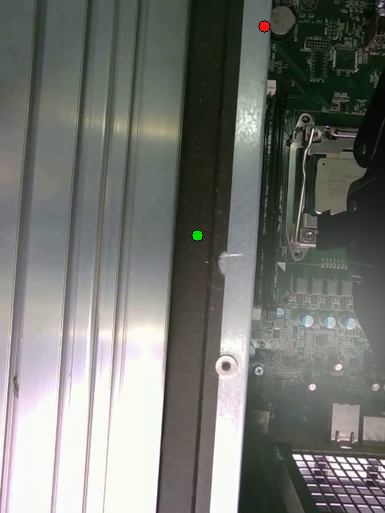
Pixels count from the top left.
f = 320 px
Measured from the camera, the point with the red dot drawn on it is 72 millimeters away.
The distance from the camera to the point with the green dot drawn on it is 71 millimeters.
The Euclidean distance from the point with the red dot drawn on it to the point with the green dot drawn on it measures 51 millimeters.
